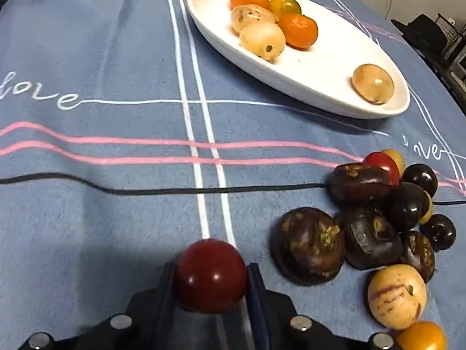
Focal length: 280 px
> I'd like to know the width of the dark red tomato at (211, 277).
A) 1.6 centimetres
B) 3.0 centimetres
B) 3.0 centimetres
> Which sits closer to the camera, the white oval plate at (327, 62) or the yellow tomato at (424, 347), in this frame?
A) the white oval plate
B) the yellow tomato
B) the yellow tomato
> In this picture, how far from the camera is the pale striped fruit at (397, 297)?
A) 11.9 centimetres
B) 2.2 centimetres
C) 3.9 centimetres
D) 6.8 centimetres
A) 11.9 centimetres
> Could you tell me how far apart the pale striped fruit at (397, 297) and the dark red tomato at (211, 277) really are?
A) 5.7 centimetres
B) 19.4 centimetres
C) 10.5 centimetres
C) 10.5 centimetres
